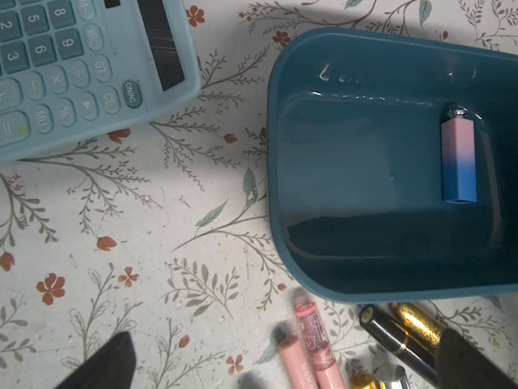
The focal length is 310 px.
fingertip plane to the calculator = 15 cm.
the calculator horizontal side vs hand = Left.
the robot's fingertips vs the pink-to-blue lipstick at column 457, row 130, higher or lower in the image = Lower.
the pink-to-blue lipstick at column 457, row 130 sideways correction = 15 cm right.
